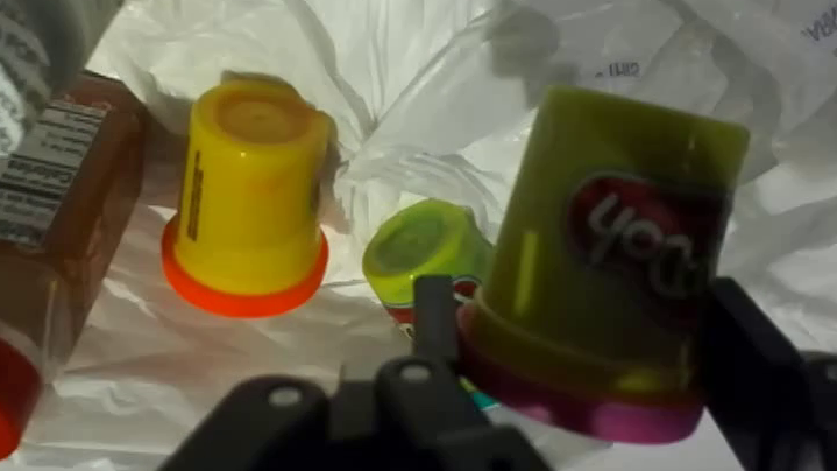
> From where this photo was taken, how far away is the yellow-green jar seen at (616,241)?
A: 24.2 cm B: 14.1 cm
B
> Looking at the picture, what's the actual width of the yellow cup seen at (254,196)?
A: 3.9 cm B: 7.3 cm
A
> which of the red-lidded jar seen at (9,253) and the green cup seen at (423,247) does the camera see from farther away
A: the red-lidded jar B: the green cup
B
> Could you estimate how far the yellow cup seen at (254,196) is from the camera?
A: 23.3 cm B: 6.2 cm C: 15.0 cm D: 9.6 cm
A
